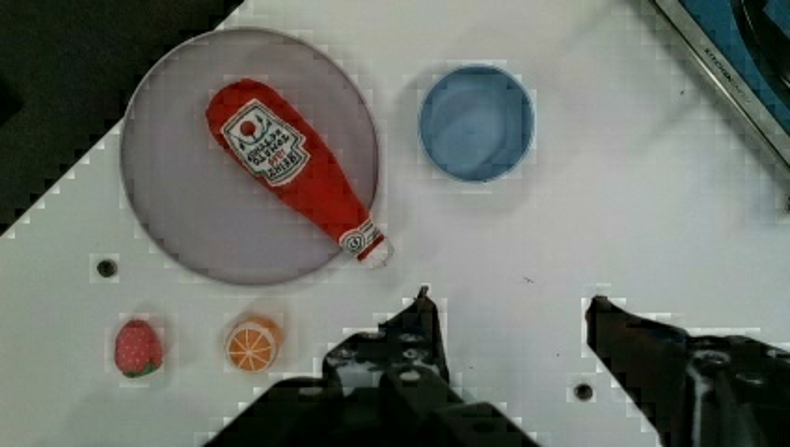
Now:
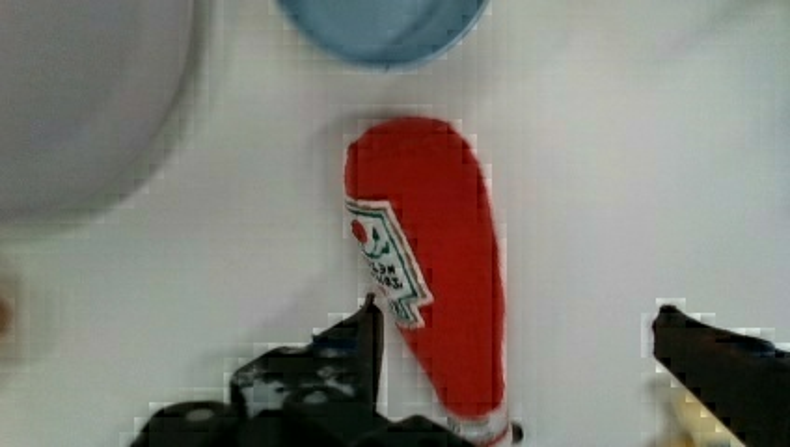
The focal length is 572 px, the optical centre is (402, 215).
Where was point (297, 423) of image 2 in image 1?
on the gripper
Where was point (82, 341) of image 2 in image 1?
[132, 255]
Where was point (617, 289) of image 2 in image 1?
[412, 186]
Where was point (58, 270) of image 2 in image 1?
[110, 219]
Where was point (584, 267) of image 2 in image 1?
[395, 177]
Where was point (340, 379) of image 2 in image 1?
on the gripper
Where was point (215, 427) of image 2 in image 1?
on the gripper
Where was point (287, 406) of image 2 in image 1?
on the gripper
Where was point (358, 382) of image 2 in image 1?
on the gripper
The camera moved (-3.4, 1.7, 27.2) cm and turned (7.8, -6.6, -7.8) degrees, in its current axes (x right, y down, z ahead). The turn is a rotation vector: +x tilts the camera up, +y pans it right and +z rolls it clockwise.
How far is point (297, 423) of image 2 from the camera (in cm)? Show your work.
Match in image 1: it moves with the camera, so can't triangulate
Estimated depth ≈ 9.4 cm
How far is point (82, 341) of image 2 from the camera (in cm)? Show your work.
Match in image 1: (132, 255)
Lens distortion: small
Without the rotation = (132, 255) rotated by (-7.8, 6.6, 7.8) degrees = (197, 299)
Shift in x = 197 - 82 = 115 px
Pixels from centre = 197 - 402 = -205 px
Depth = (focal length * move right - pixels from centre * move ahead) / shift = (572 * (-3.4) - (-205) * 27.2) / 115 = (-1944.8 - (-5576)) / 115 = 3631.2 / 115 = 31.6 cm
